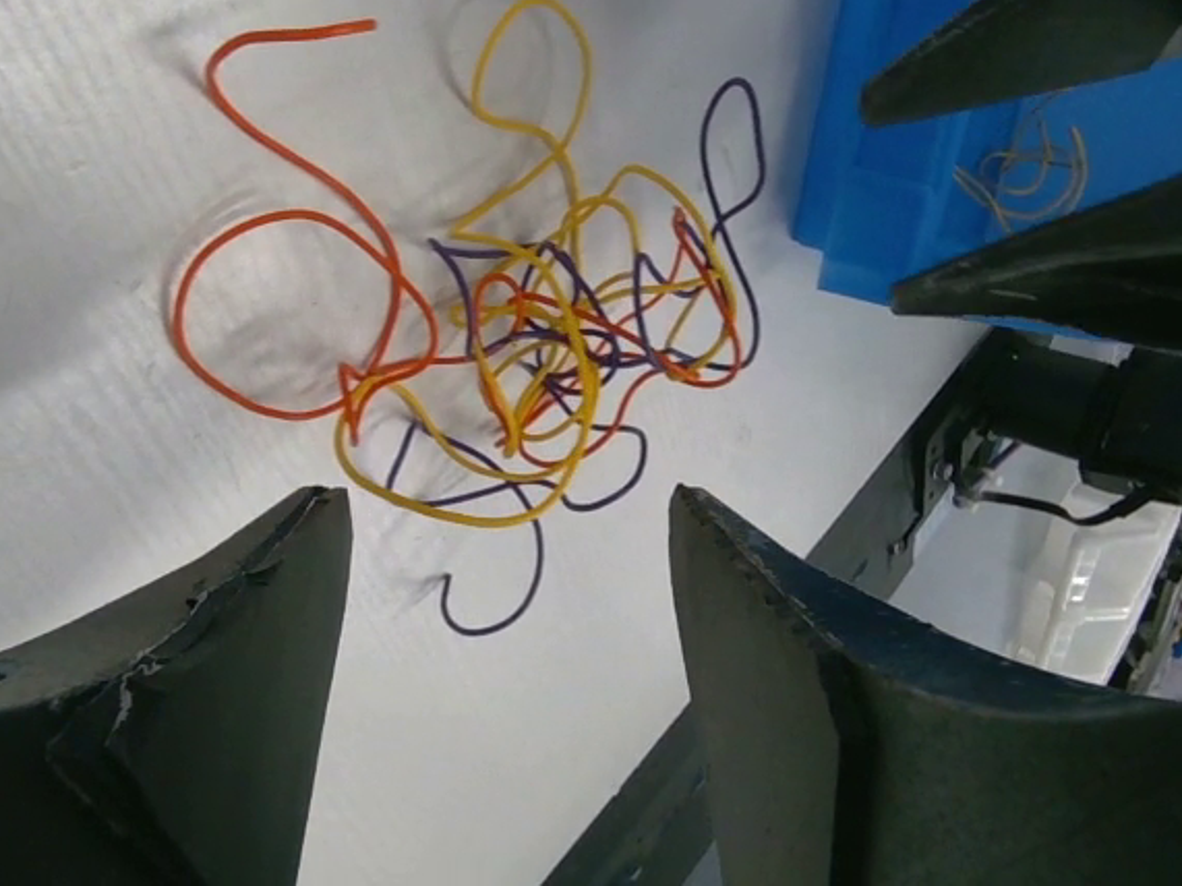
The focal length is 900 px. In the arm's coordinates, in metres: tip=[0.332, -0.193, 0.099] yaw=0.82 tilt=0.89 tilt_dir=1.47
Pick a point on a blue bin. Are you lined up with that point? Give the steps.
Blue bin: at (887, 218)
Spot straight below the gripper: (272, 388)
Error right in the image ≈ 0.204 m
Error up in the image ≈ 0.018 m
Image right, in the arm's axes = (cos(yaw), sin(yaw)) = (cos(0.82), sin(0.82)) = (0.682, 0.731)
Image up, in the arm's axes = (-sin(yaw), cos(yaw)) = (-0.731, 0.682)
Move = error right × image right + error up × image up = 0.204 × (0.682, 0.731) + 0.018 × (-0.731, 0.682) = (0.126, 0.161) m
New position = tip + move = (0.332, -0.193) + (0.126, 0.161) = (0.458, -0.032) m
Distance to move = √(0.126² + 0.161²) = 0.204 m
Lined up (within 0.02 m)? 0.204 ≥ 0.02, so no
